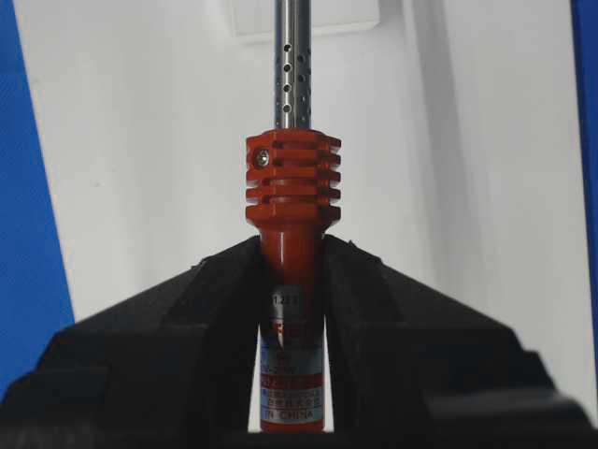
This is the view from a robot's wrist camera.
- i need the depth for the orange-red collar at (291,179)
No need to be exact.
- Roughly 15 cm.
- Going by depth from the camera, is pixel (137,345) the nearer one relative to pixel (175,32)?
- yes
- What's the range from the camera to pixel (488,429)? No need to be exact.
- 6 cm.
